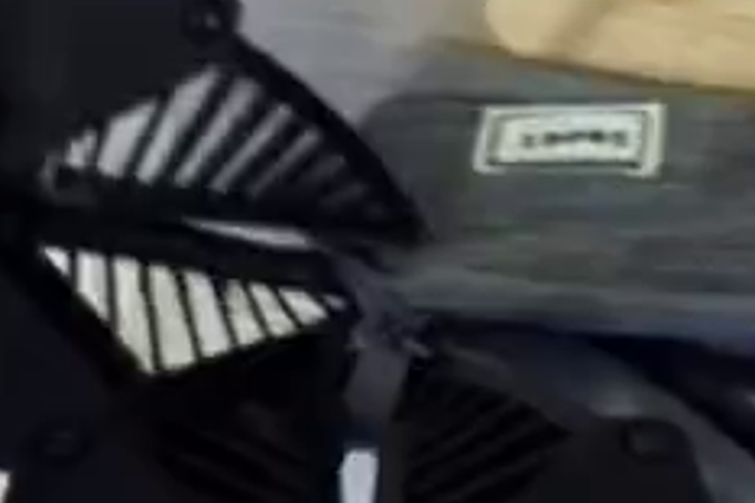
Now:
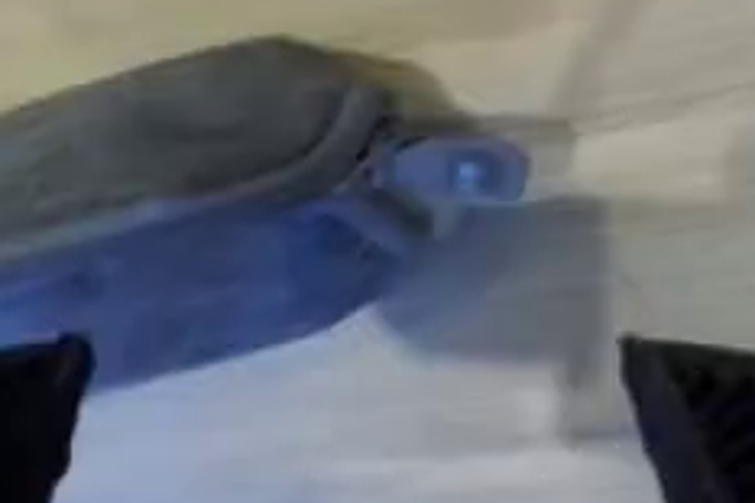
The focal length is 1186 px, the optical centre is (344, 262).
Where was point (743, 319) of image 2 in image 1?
out of view
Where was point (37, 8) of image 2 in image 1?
out of view
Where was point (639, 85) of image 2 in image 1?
out of view
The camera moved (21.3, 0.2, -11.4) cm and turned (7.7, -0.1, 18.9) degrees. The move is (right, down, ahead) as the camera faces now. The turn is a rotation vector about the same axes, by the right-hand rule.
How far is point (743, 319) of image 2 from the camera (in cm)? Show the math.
In image 1: out of view, so can't triangulate
Estimated depth ≈ 33.4 cm
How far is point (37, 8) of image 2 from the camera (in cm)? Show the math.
In image 1: out of view, so can't triangulate
Estimated depth ≈ 37.9 cm
